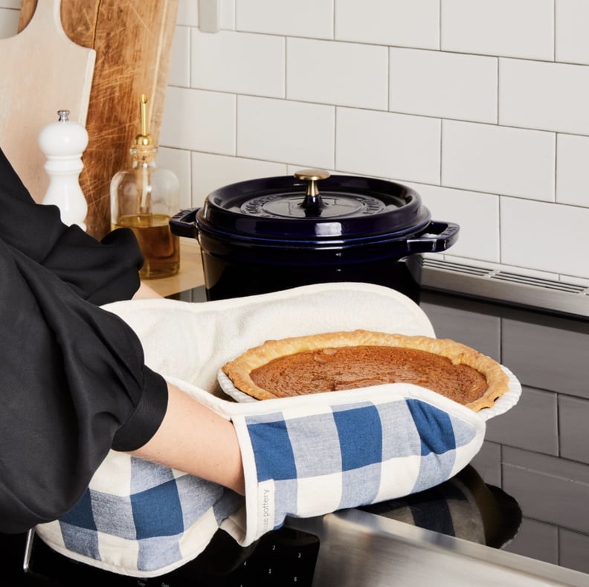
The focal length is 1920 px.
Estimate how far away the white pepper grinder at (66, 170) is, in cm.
246.1
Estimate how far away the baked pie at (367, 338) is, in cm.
204.5
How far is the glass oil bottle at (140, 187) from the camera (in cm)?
253.6
